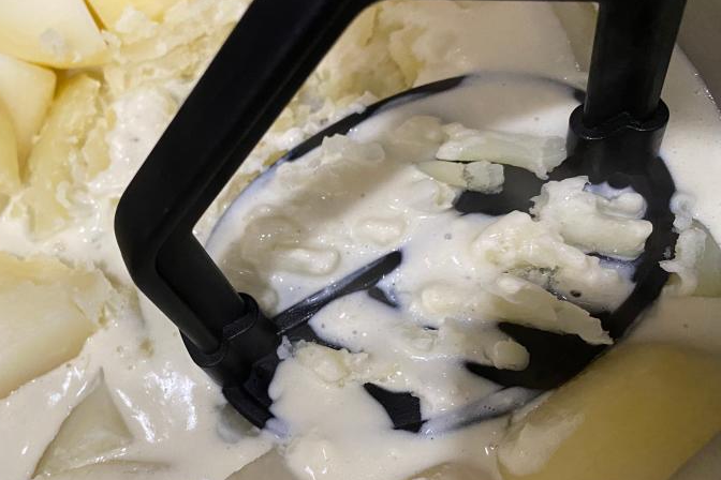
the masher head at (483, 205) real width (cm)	9.4
